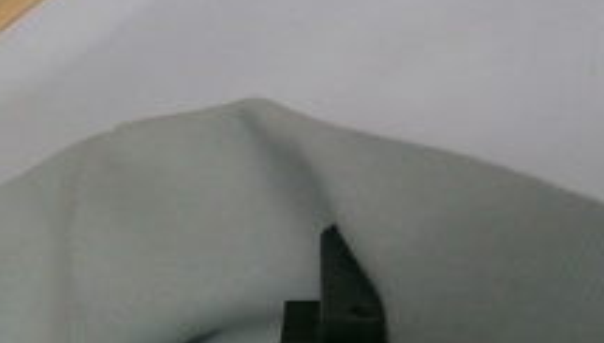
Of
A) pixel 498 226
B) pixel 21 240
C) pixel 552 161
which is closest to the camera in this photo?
pixel 498 226

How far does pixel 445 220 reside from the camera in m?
0.09

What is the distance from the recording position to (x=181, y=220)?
0.620 feet

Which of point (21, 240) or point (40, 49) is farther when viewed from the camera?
point (40, 49)

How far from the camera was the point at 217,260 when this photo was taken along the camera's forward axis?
18.1 cm

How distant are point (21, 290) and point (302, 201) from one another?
0.375ft

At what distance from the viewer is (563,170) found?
12.40 inches

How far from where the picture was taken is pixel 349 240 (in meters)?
0.10

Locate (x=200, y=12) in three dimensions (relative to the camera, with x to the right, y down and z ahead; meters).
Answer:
(-0.056, -0.087, 0.351)

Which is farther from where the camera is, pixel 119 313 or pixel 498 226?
pixel 119 313

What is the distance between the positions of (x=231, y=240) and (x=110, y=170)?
5.3 cm

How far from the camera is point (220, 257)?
0.594 ft

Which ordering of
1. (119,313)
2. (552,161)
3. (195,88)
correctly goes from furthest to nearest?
1. (195,88)
2. (552,161)
3. (119,313)

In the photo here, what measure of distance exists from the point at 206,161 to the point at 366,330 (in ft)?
0.38

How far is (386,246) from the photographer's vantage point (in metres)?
0.09

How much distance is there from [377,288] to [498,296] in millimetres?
18

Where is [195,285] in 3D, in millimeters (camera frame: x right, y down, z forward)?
(-32, 35, 183)

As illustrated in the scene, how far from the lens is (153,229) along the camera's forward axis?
0.19 m

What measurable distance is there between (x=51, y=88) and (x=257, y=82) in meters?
0.12

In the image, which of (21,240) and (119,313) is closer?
(119,313)

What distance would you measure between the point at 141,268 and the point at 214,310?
27 millimetres

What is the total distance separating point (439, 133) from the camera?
325 millimetres

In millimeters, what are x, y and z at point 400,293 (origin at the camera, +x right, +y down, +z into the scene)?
(14, 18, 86)
